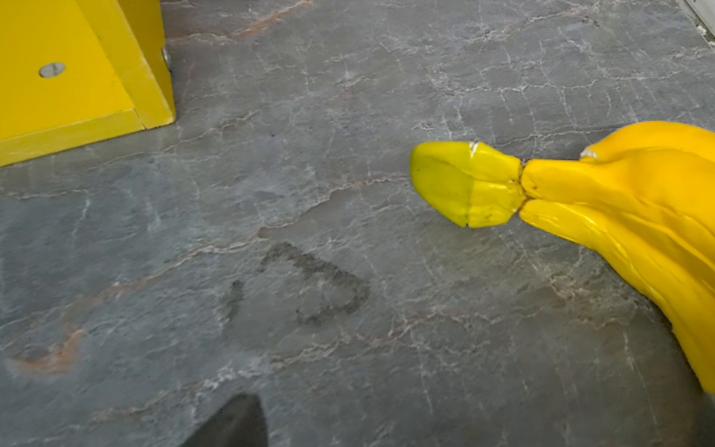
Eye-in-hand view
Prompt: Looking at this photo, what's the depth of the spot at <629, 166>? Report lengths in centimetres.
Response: 14.9

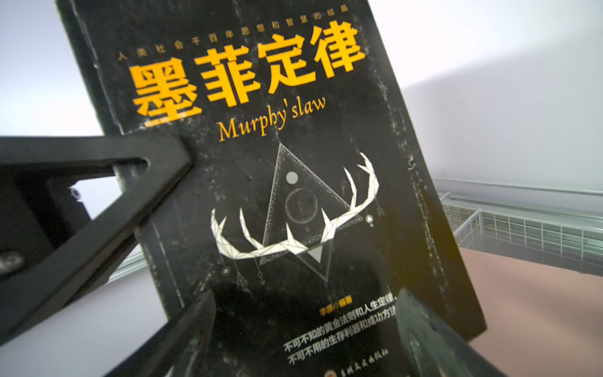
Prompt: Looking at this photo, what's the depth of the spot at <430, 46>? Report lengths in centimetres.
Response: 28.6

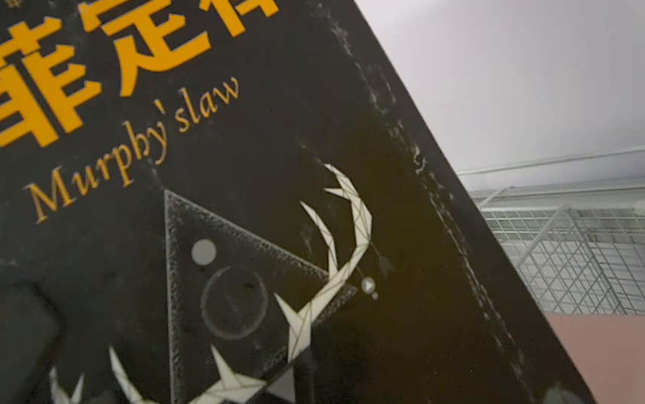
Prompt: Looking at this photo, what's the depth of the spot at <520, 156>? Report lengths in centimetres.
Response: 41.0

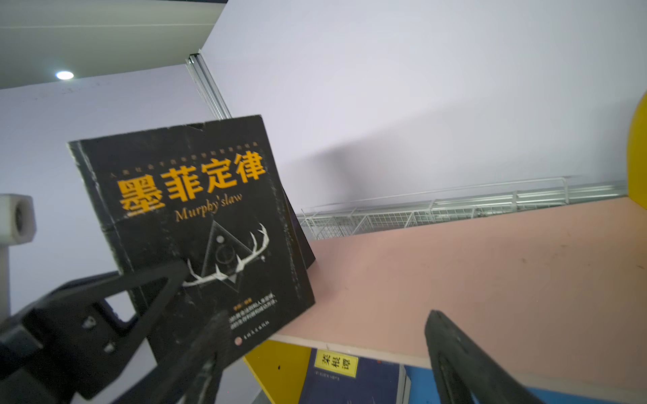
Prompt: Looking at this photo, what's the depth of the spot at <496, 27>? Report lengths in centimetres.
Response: 28.8

